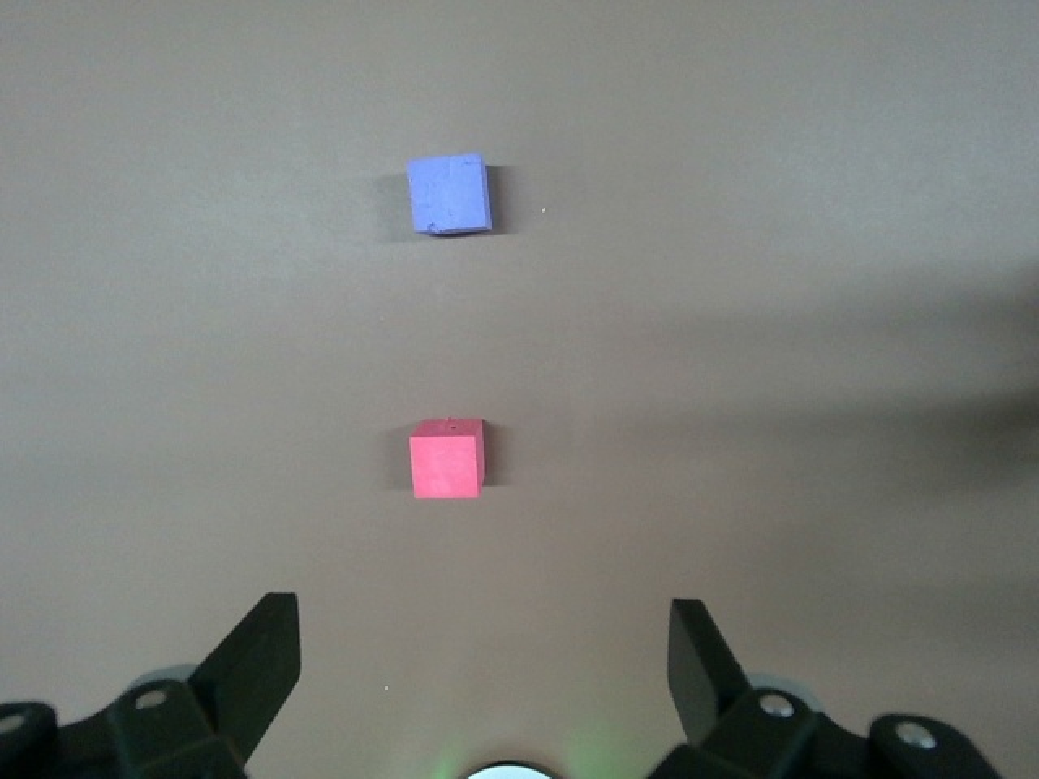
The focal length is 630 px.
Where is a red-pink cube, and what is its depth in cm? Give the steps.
Location: (445, 445)
Opposite edges: (411, 458), (482, 458)
Size in the image = 482 - 411 = 71 px
Actual size ≈ 6.6 cm
Distance = focal length * actual size / size in the image = 630 * 6.6 / 71 = 58.6 cm
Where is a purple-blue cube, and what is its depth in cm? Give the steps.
Location: (448, 185)
Opposite edges: (445, 156), (453, 233)
Size in the image = sqrt((453 - 445)^2 + (233 - 156)^2) = 77 px
Actual size ≈ 6.2 cm
Distance = focal length * actual size / size in the image = 630 * 6.2 / 77 = 50.7 cm
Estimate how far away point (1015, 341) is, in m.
0.590
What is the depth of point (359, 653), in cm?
68.7
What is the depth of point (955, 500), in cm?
62.5
